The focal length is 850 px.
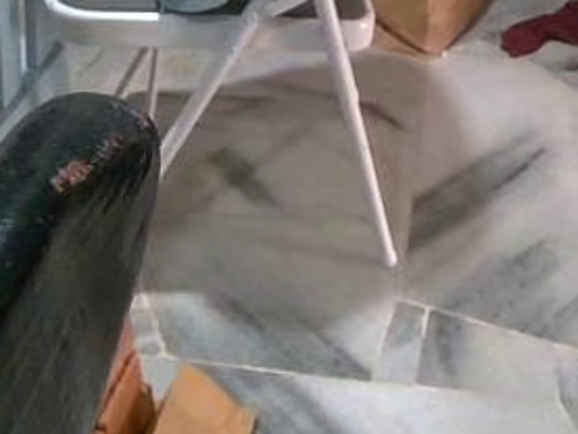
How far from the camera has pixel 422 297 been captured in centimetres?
112.9

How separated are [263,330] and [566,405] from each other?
0.38 metres

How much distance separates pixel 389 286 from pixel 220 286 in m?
0.22

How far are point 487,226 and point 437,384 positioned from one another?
28.9cm

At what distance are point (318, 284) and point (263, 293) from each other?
0.239 ft

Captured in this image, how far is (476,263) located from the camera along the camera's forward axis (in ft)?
3.84

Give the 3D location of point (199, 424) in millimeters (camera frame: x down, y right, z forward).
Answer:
(217, -93, 945)

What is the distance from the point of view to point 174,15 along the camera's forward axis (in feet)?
2.92

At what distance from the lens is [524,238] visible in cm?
120.3

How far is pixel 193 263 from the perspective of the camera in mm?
1181

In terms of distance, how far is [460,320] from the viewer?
3.604 feet

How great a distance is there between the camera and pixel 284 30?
0.92 m

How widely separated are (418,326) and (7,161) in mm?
1040

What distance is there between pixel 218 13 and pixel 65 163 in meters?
0.84

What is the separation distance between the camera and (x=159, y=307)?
1124mm

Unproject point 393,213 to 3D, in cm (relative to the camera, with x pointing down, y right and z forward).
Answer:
(-0.6, 15.4, 124.7)

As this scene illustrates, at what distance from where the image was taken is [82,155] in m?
0.08

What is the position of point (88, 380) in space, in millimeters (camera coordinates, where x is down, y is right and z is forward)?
(15, -19, 86)
